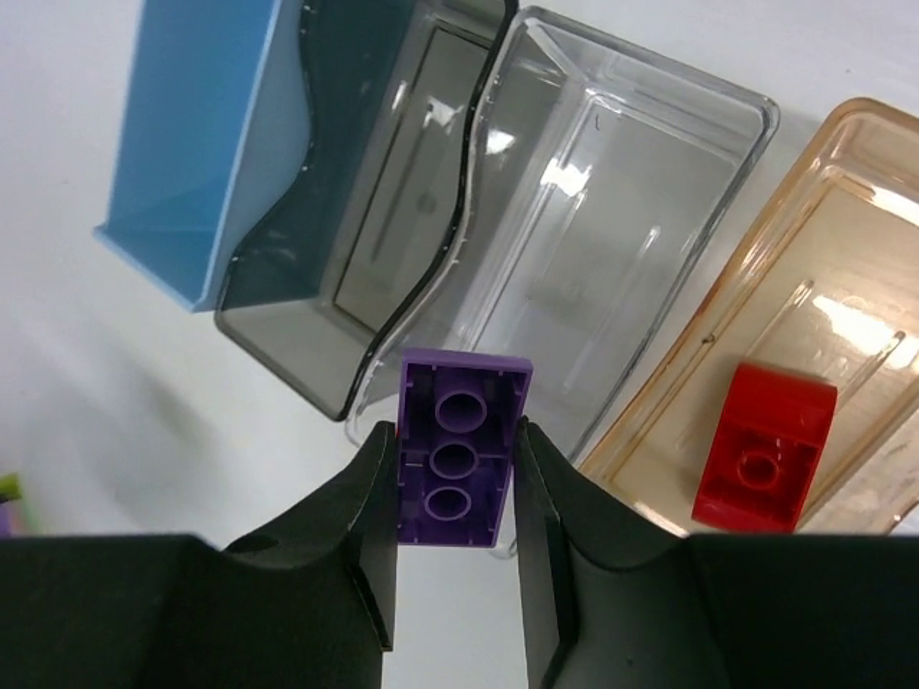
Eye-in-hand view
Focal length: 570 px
Operator: To drag the blue bin at [216, 132] toward the middle of the image, which side of it do you hold, right or left?
Robot: right
Operator: If a laser dot intended for the purple brick at [461, 401] fell on the red lego at [777, 415], would the dot be off to the left or right of where it should be?
Robot: right
Operator: Tracing a straight line with your finger from the purple brick at [461, 401] toward the red lego at [777, 415], do you move right or left?
Robot: right
